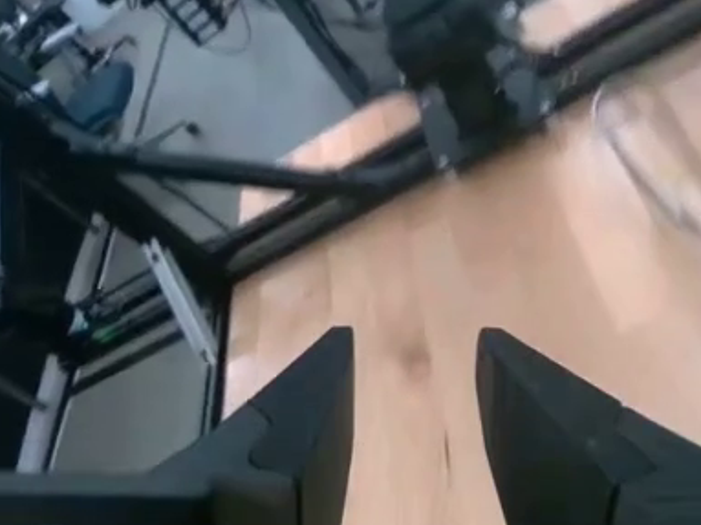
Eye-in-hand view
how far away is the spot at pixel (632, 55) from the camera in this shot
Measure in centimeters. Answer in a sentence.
In this image, the depth of the spot at pixel (632, 55) is roughly 55.3 cm.
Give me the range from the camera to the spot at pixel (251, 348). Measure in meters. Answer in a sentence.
The distance between the lens and the spot at pixel (251, 348) is 0.649 m.
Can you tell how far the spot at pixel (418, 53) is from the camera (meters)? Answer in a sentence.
In this image, the depth of the spot at pixel (418, 53) is roughly 0.516 m.
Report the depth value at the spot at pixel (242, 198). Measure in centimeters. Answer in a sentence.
From where the picture was taken, the spot at pixel (242, 198) is about 80.3 cm away.
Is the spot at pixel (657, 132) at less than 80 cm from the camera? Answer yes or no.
yes
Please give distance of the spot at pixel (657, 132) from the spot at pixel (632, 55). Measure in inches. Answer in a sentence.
The distance of the spot at pixel (657, 132) from the spot at pixel (632, 55) is about 4.0 in.
